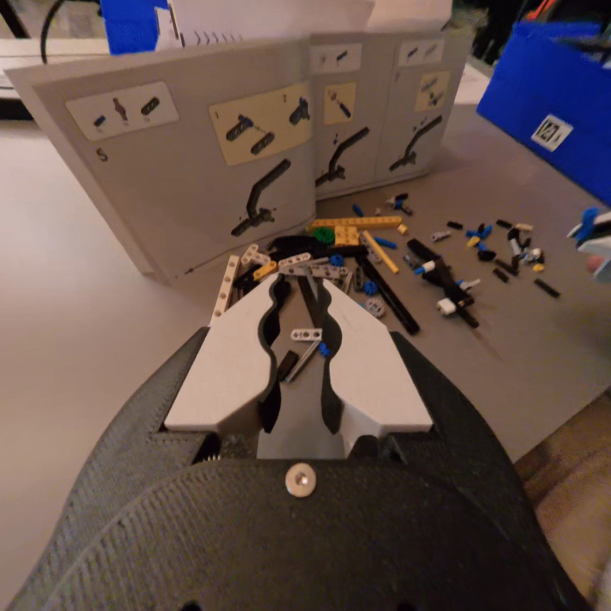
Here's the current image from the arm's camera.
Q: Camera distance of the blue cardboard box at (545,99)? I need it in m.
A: approx. 0.358 m
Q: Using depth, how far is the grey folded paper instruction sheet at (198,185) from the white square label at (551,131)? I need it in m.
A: approx. 0.492 m
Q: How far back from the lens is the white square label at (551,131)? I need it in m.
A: approx. 0.366 m
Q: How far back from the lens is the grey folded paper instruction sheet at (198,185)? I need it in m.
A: approx. 0.185 m
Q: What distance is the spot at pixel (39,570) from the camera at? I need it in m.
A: approx. 0.044 m
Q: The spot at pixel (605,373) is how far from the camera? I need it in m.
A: approx. 0.215 m
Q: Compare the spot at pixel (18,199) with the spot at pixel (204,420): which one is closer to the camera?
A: the spot at pixel (204,420)
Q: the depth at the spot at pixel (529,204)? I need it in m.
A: approx. 0.326 m
